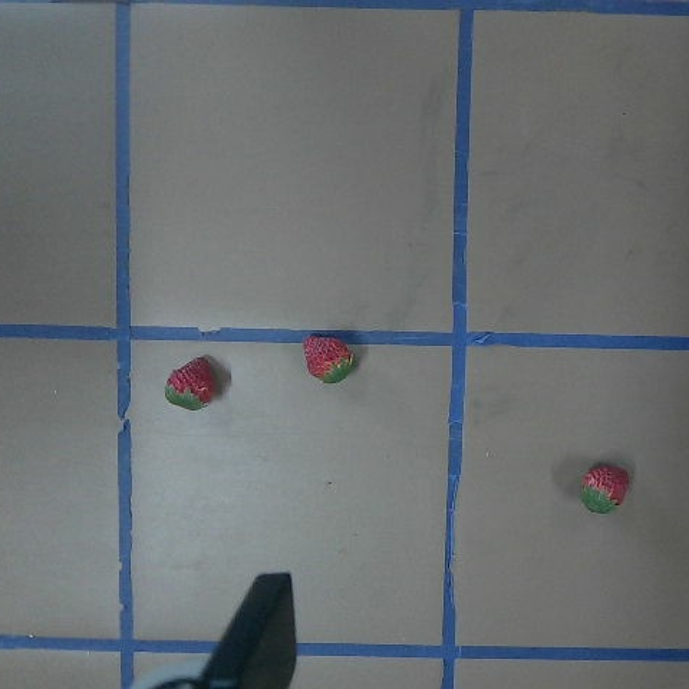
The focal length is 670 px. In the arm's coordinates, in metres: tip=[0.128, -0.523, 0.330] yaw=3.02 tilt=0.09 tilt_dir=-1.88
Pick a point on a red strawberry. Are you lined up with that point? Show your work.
Red strawberry: pixel (329, 358)
Where the gripper would land: (455, 419)
Gap right in the picture: about -0.087 m
Gap up in the picture: about 0.048 m
Picture right, in the arm's axes = (cos(yaw), sin(yaw)) = (cos(3.02), sin(3.02)) = (-0.993, 0.121)
Picture up, in the arm's axes = (-sin(yaw), cos(yaw)) = (-0.121, -0.993)
Move = gap right * picture right + gap up * picture up = -0.087 * (-0.993, 0.121) + 0.048 * (-0.121, -0.993) = (0.081, -0.058) m
Goal = tip + move = (0.128, -0.523) + (0.081, -0.058) = (0.209, -0.581) m
Distance to move = sqrt(0.081^2 + (-0.058)^2) = 0.100 m
Lined up (within 0.02 m)? 0.100 >= 0.02, so no
